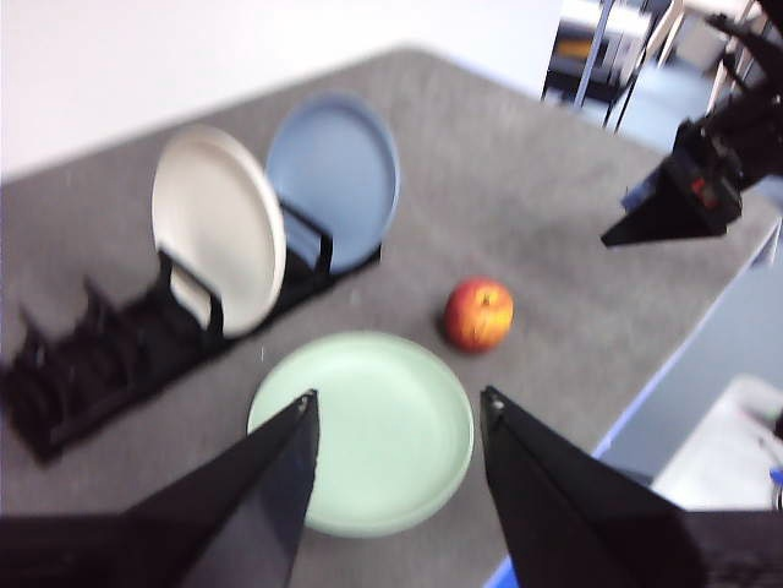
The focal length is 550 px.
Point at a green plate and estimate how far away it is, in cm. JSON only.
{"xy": [395, 446], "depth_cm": 50.4}
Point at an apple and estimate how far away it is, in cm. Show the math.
Position in the image: (480, 306)
Opposite edges: (465, 350), (492, 279)
Span in pixels = √((492 − 465)² + (350 − 279)²) = 76 px
Physical span ≈ 8.0 cm
Distance from the camera = focal length × physical span / span in pixels = 550 × 8.0 / 76 = 57.9 cm
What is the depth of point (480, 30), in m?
1.338
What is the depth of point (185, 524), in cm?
6.9
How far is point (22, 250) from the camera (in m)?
0.656
